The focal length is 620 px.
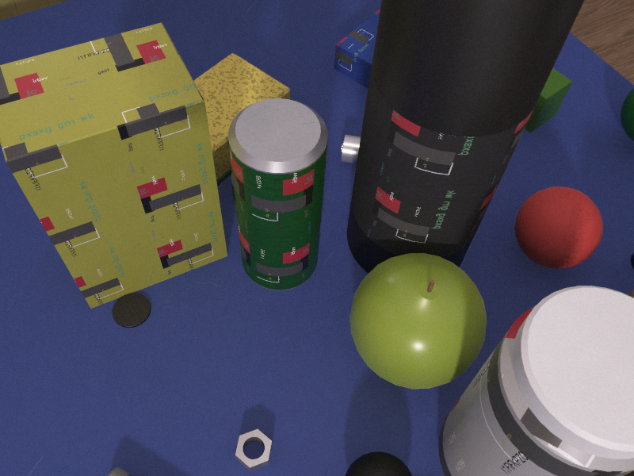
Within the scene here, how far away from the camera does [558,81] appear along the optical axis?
495 millimetres

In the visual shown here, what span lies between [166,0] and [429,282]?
405mm

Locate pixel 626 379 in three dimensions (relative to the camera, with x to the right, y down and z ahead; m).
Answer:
(0.120, 0.055, 0.240)

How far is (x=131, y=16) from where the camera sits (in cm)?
57.5

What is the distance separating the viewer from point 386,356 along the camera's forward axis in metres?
0.35

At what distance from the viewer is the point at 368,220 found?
1.289ft

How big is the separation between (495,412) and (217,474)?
0.567 ft

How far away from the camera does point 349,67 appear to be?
0.53 metres

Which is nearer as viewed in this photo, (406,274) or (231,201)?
(406,274)

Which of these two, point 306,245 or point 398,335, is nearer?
point 398,335

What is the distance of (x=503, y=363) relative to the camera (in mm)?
261

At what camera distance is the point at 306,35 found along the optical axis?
571mm

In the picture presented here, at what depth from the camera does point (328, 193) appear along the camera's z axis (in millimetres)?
472

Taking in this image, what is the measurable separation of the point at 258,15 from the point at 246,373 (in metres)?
0.35

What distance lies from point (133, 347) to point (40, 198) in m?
0.13

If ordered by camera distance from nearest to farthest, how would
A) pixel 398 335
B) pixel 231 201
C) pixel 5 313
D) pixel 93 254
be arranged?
pixel 398 335, pixel 93 254, pixel 5 313, pixel 231 201

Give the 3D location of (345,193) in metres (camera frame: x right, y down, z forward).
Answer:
(0.022, -0.034, 0.474)

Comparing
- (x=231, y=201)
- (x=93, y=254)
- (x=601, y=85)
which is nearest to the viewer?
(x=93, y=254)

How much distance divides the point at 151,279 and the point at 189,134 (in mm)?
131

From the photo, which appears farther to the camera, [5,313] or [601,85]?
[601,85]

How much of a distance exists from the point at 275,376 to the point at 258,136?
157 mm

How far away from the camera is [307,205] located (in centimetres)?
34.8

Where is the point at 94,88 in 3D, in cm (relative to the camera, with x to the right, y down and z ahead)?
(-11.2, -7.5, 31.3)
